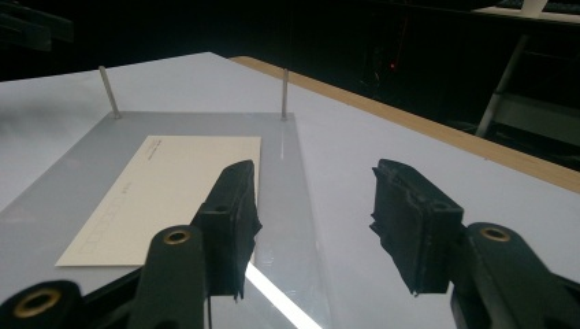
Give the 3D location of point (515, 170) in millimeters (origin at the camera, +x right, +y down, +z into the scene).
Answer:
(253, 7, 330)

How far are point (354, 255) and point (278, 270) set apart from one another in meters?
0.06

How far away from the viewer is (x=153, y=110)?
0.41 meters

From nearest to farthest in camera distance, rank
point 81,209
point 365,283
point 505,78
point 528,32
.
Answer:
point 365,283 < point 81,209 < point 528,32 < point 505,78

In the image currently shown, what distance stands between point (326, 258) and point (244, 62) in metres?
0.57

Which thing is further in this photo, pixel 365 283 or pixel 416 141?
pixel 416 141

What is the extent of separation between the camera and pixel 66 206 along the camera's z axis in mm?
244

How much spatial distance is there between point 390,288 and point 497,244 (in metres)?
0.15

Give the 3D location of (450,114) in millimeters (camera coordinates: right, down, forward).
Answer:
(965, -297, 1770)

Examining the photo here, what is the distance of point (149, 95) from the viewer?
450mm

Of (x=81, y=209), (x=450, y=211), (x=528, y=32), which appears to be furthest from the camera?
(x=528, y=32)

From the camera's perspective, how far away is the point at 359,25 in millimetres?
1591

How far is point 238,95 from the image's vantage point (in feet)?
1.55

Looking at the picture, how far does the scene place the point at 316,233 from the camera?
23.6 cm

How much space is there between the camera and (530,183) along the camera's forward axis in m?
0.31

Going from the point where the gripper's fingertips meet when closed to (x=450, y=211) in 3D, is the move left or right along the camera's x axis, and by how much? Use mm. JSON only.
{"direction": "right", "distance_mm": 29}

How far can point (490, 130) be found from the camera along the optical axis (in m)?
1.59

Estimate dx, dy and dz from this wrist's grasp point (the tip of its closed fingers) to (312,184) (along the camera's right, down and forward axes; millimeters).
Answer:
(14, 13, 176)

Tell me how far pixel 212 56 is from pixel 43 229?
509mm

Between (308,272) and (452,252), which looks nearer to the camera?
(452,252)

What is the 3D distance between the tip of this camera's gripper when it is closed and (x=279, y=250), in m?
0.12

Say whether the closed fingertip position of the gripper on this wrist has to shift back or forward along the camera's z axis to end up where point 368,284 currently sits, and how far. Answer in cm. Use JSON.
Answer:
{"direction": "forward", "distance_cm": 8.8}

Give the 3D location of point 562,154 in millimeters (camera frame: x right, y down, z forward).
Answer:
(1528, -56, 1650)

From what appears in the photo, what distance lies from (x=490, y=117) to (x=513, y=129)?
268 millimetres

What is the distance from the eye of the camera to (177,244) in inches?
2.46

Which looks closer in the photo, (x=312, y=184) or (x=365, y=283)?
(x=365, y=283)

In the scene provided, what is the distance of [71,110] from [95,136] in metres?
0.09
